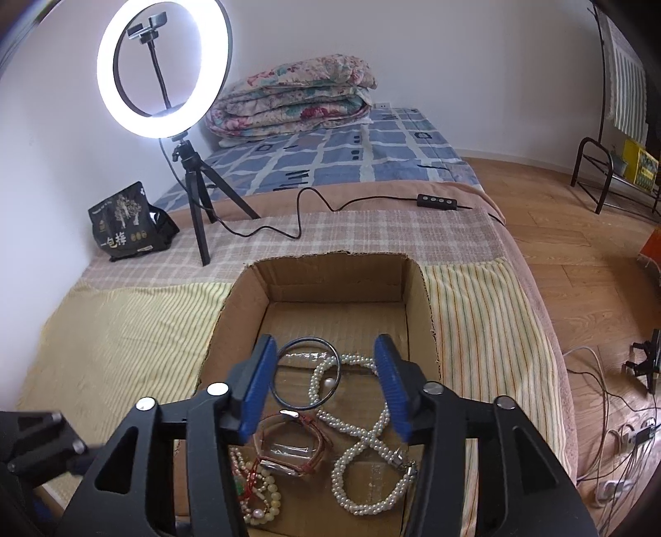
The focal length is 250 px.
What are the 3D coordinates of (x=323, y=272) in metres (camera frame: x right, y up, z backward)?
(-0.001, 0.003, -0.253)

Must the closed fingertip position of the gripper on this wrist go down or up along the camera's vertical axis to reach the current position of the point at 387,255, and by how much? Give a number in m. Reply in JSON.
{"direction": "up", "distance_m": 0.054}

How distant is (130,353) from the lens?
0.272 meters

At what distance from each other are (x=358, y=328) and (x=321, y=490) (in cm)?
15.6

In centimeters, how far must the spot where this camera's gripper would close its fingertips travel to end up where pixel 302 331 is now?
12.9

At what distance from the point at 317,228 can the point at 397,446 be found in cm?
31.7

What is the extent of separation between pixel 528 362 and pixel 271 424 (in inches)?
9.67

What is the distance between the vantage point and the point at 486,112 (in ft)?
3.449

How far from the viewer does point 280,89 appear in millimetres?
810

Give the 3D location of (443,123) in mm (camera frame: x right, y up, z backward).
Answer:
(699, 892, -1192)

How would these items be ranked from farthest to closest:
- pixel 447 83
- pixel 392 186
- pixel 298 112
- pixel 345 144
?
pixel 447 83
pixel 298 112
pixel 345 144
pixel 392 186

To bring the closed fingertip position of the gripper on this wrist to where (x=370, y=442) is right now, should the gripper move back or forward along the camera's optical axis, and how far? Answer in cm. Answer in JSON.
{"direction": "forward", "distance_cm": 3.0}

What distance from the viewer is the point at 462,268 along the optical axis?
276 millimetres

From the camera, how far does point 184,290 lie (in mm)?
337

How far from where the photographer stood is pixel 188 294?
1.086 ft

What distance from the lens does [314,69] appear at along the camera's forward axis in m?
0.730

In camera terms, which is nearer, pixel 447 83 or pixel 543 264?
pixel 543 264

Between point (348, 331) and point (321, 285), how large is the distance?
55 millimetres

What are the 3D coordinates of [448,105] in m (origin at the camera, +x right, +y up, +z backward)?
(0.714, 0.976, -1.100)

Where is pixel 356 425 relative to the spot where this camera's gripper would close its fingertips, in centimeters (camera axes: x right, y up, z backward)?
(2.5, -8.6, -5.2)

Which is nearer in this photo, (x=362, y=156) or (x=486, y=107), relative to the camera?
(x=362, y=156)

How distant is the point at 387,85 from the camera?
3.615 feet

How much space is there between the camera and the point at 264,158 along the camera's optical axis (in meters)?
0.747

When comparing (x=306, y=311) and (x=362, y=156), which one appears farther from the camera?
(x=362, y=156)

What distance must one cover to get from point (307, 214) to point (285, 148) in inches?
20.14

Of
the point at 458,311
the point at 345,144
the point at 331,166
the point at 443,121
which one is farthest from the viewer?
the point at 443,121
